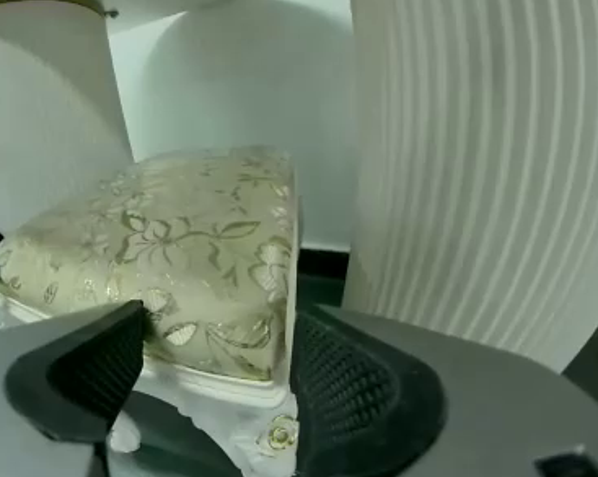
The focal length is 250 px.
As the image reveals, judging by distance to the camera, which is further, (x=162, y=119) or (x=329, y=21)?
(x=162, y=119)

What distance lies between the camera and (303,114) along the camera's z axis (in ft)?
1.724

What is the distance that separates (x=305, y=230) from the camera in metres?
0.699

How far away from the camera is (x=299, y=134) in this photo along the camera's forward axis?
553 millimetres

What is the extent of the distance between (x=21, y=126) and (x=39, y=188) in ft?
0.326

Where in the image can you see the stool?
(168, 227)

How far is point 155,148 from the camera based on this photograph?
62.4cm

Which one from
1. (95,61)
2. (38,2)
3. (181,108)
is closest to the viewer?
(38,2)

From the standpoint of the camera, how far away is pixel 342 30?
0.414 meters

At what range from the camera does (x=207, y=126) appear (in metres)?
0.566

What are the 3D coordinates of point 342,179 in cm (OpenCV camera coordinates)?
(10.9, -13.7, 60.0)

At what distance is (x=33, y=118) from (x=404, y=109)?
1.439ft

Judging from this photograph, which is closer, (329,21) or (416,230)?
(416,230)

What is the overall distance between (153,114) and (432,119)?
71.0 centimetres

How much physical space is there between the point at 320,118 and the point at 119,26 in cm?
55.1

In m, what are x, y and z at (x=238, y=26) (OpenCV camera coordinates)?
(-0.105, -0.475, 0.420)

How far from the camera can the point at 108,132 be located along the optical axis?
0.318m

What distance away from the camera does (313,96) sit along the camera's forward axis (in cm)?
50.0
